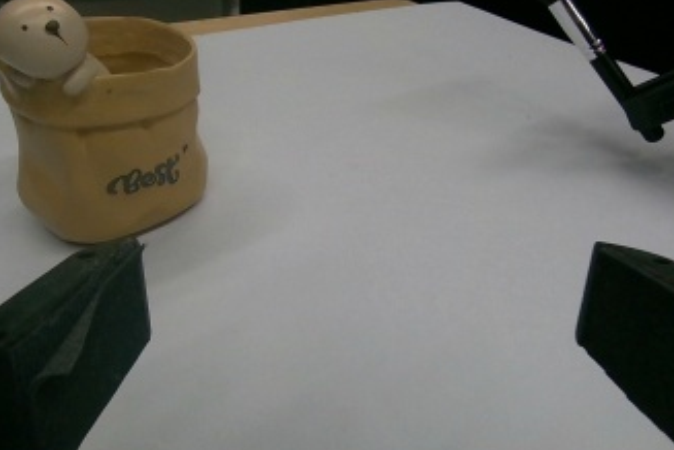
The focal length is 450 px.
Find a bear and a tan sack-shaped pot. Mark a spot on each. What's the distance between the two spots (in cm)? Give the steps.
Bear: at (36, 36), depth ≈ 13.9 cm
Tan sack-shaped pot: at (112, 153), depth ≈ 17.7 cm
Gap in the image plane ≈ 3.1 cm
Depth gap = 17.7 - 13.9 = 3.8 cm
Total distance = sqrt(gap in the image plane^2 + depth gap^2) = sqrt(3.1^2 + 3.8^2) = 4.9 cm
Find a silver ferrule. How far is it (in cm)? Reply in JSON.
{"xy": [574, 23], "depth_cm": 28.8}
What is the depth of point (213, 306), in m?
0.186
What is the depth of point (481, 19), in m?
0.575
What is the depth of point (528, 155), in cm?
31.4
